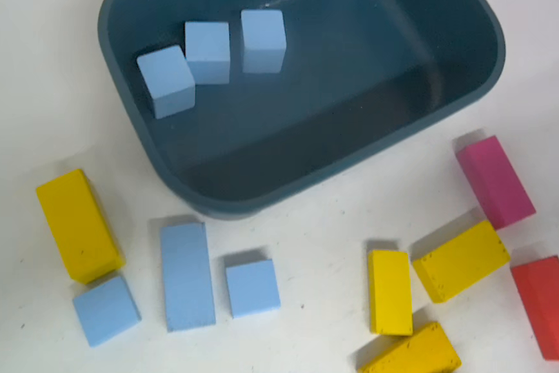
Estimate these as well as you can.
A robot computes the horizontal offset from the blue building block near (162, 66) to the yellow block near (68, 197) in image pixels, with x increasing rightward. Is that offset negative or positive?

negative

After rotating the image 180 degrees, would the blue building block near (162, 66) be shown higher than the yellow block near (68, 197)?

no

Suppose wrapping paper unrolled sideways across the frame reached the yellow block near (68, 197) first and the blue building block near (162, 66) second. Which edge, left or right, did it start at?

left

